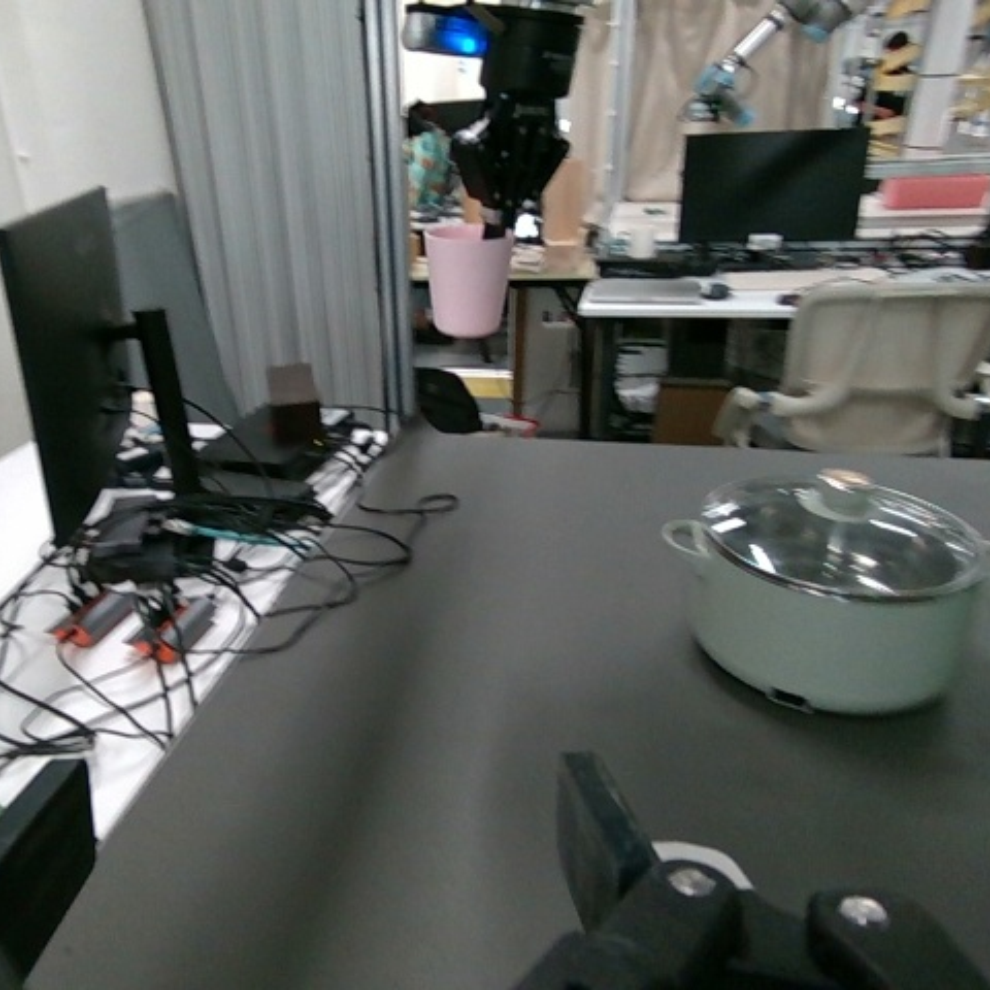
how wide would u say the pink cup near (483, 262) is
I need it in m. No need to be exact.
Maybe 0.07 meters.

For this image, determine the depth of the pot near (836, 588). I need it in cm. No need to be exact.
67 centimeters from the camera.

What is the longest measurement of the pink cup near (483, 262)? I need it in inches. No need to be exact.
It measures roughly 4 inches.

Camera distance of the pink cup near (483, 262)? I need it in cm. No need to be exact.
Looks like 68 centimeters.

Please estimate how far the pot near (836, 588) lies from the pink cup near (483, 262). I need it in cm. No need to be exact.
Close to 41 centimeters.

